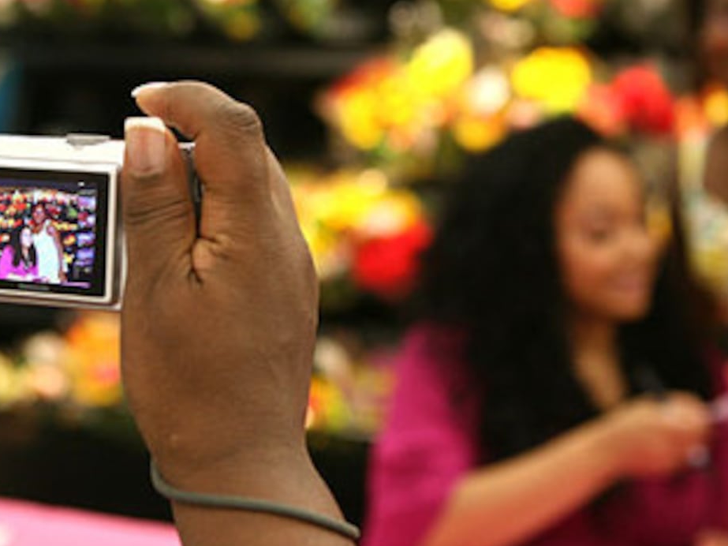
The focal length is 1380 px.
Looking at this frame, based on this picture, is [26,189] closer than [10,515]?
Yes

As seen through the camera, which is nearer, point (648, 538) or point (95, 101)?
point (648, 538)

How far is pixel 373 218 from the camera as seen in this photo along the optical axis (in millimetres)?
2872

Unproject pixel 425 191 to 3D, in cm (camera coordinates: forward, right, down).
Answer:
(311, 14, -18)

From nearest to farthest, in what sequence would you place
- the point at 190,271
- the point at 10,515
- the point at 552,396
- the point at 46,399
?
the point at 190,271 < the point at 10,515 < the point at 552,396 < the point at 46,399

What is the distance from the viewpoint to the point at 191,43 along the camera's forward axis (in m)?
3.71

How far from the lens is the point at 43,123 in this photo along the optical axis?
405cm

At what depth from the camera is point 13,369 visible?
11.2 feet

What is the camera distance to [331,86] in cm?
356

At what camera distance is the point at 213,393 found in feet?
1.99

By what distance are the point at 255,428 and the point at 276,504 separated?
0.03 m

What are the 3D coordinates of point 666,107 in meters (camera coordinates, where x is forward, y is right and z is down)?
(2.67, 0.59, -0.32)

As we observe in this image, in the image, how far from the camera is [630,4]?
2886mm

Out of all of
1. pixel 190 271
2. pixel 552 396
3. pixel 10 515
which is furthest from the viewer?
pixel 552 396

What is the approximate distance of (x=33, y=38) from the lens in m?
4.00

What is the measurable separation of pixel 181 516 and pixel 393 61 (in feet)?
8.44

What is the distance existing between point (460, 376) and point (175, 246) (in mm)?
1167

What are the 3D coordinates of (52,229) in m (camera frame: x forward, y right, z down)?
(0.61, -0.14, -0.02)

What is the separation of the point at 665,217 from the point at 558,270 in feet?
1.49

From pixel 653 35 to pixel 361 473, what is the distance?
1.11 meters

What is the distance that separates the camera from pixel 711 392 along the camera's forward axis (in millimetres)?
1908

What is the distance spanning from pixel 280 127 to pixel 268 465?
2.72 m
